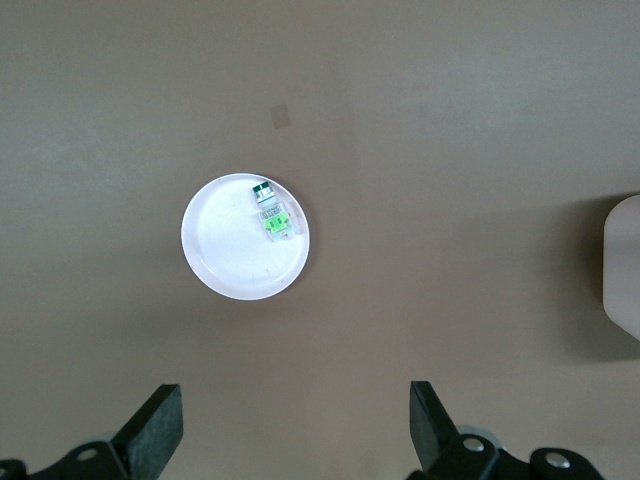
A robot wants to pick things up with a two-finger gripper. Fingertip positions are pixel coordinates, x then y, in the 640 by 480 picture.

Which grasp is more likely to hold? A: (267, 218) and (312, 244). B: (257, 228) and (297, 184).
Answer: B

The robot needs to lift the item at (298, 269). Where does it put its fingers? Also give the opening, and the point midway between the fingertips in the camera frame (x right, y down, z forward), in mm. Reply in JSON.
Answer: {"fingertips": [[273, 272], [289, 291]], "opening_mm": 37, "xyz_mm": [-62, 56, 579]}

